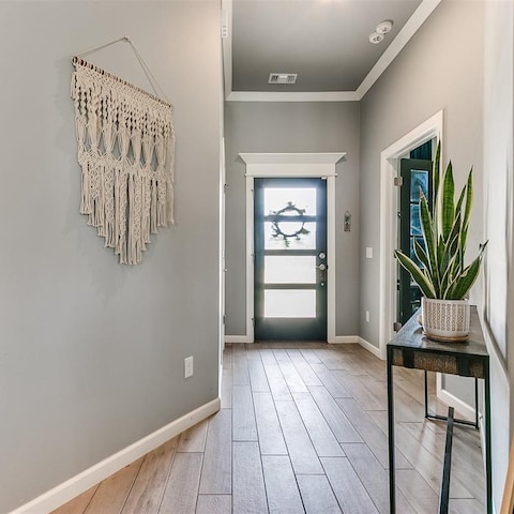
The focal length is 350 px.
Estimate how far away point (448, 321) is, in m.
1.248
